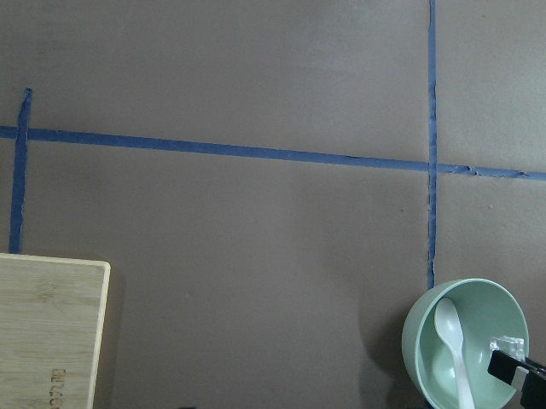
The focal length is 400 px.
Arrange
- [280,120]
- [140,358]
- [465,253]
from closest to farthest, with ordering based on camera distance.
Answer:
[140,358] → [280,120] → [465,253]

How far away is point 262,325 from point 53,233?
20.0 cm

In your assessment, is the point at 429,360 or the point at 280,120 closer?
the point at 280,120

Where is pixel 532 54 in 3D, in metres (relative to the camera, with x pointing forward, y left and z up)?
(0.486, -0.320, 0.189)

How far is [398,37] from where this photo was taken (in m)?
0.433

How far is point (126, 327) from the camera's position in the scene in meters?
0.343

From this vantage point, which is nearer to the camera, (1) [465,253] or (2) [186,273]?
(2) [186,273]

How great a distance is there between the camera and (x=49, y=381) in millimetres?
312

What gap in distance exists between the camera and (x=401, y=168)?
0.427 m

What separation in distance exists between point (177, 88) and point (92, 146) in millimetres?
91

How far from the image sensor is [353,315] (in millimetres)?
404

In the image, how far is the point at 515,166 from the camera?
471 millimetres

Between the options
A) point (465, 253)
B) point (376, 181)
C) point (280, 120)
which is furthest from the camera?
point (465, 253)

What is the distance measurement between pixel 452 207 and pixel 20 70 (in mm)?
441

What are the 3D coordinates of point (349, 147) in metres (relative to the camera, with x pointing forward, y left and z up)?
(0.410, -0.078, 0.061)

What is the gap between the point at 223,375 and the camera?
14.36 inches

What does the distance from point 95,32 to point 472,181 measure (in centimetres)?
41.5

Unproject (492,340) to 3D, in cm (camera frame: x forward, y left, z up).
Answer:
(41.4, -23.0, -14.0)

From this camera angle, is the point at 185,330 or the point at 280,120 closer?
the point at 185,330

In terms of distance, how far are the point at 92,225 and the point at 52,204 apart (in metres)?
0.036

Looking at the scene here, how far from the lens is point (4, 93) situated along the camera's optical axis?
32.4cm

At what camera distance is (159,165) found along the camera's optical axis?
357 millimetres

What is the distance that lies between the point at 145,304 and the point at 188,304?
38 mm
